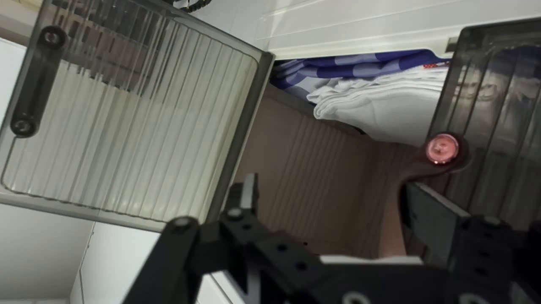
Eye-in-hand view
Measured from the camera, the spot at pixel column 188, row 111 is 11.8 inches away.
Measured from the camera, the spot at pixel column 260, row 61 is 12.3 inches away.
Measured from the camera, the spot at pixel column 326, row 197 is 17.7 inches away.
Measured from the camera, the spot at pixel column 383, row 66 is 8.9 inches away.
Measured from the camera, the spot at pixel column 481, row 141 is 5.3 inches away.
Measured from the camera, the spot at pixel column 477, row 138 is 5.3 inches away.
